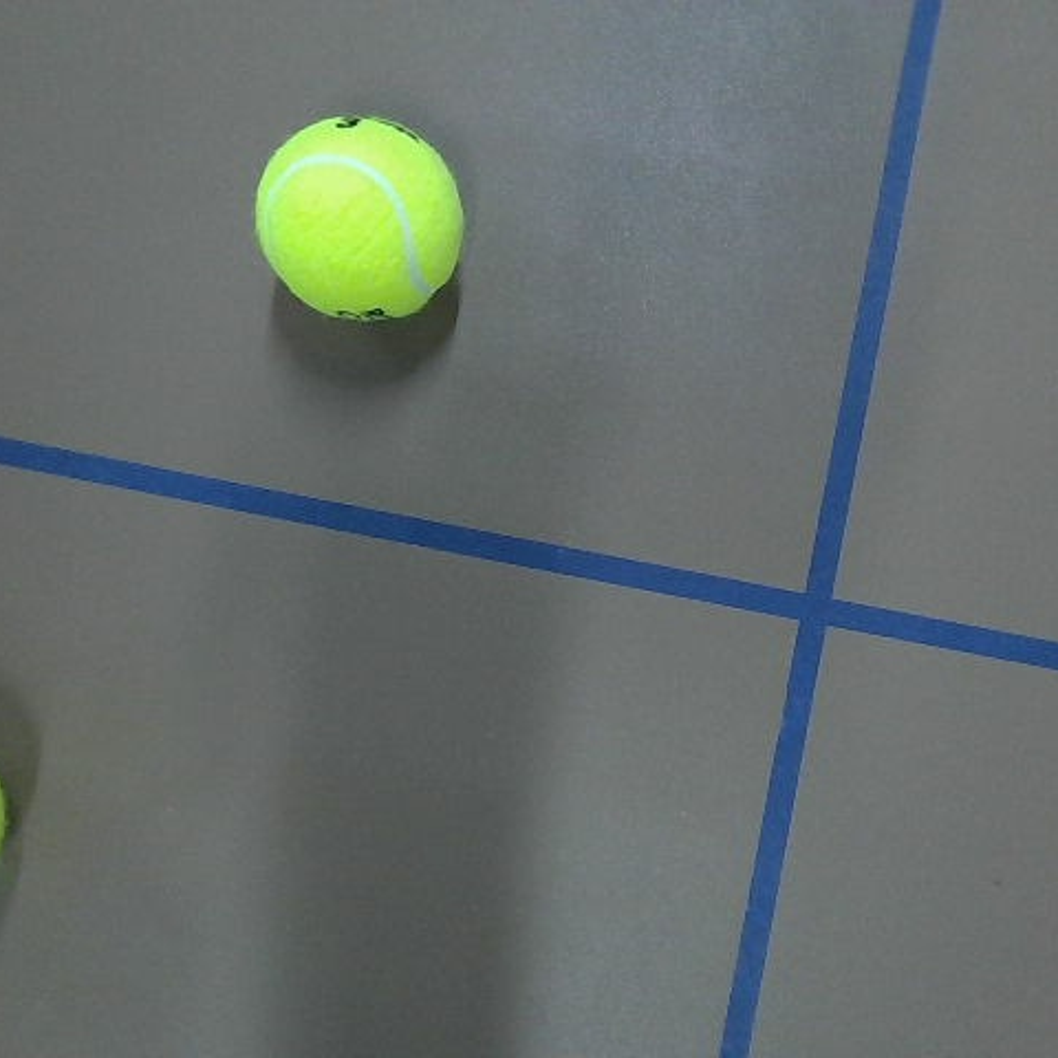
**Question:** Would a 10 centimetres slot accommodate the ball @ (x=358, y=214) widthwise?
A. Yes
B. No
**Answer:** A

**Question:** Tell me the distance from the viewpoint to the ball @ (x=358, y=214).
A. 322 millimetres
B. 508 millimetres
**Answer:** A

